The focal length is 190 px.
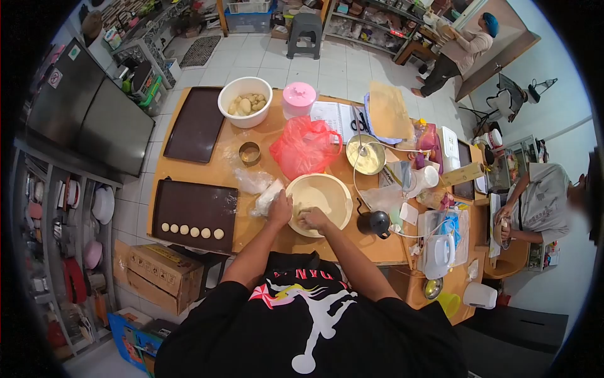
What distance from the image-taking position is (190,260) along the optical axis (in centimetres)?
83.3

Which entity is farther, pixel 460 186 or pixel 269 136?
pixel 460 186

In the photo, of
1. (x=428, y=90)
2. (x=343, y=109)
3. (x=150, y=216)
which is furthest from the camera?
(x=428, y=90)

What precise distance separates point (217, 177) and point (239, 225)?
0.202 metres

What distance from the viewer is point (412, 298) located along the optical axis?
70.0cm

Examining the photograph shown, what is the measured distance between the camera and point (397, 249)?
74.4 cm

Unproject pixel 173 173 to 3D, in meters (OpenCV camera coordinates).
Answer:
(-0.550, -0.092, 0.661)

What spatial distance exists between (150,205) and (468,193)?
1688 mm

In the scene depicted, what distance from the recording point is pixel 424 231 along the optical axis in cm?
71.4

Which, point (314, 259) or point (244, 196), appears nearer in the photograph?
point (314, 259)

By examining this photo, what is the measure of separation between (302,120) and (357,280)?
0.565 meters

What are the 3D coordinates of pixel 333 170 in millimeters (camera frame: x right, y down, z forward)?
(108, -105, 777)

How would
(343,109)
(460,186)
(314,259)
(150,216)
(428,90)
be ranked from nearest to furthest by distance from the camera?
(314,259)
(150,216)
(343,109)
(460,186)
(428,90)

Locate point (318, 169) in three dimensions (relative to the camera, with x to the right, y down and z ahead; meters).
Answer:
(0.043, -0.096, 0.694)

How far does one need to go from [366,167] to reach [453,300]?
0.757 m

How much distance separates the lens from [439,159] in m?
0.794

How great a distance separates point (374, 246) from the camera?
740mm

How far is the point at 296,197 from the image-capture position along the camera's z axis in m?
0.703

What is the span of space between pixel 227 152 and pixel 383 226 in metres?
0.648

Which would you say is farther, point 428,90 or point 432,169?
point 428,90

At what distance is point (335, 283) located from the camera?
14.34 inches

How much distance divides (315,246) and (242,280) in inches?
15.02

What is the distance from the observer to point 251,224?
0.698m
